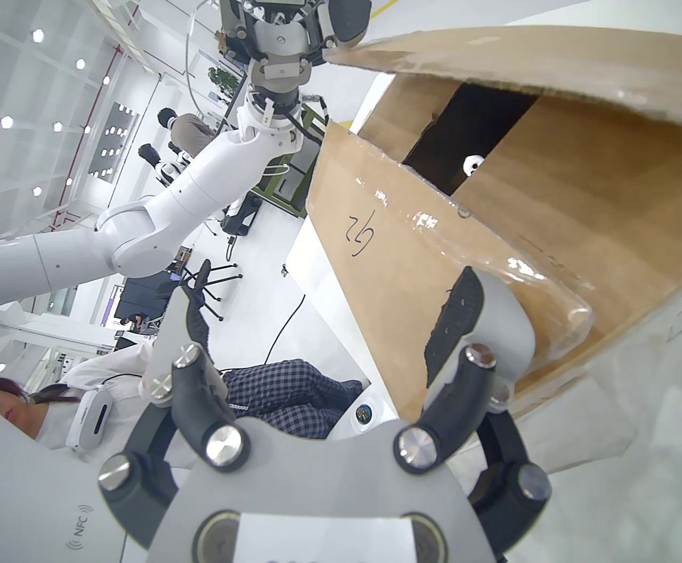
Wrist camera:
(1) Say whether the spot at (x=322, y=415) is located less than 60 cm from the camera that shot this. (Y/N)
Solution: N
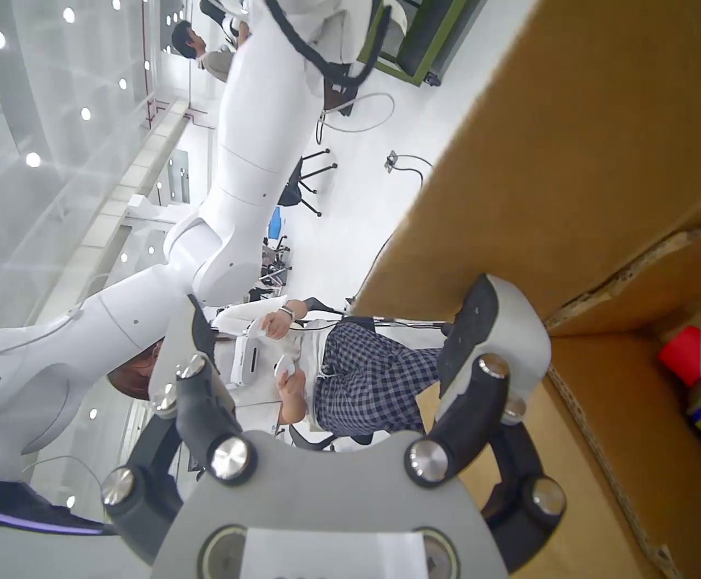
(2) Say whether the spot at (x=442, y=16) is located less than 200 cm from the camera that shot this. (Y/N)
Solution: Y
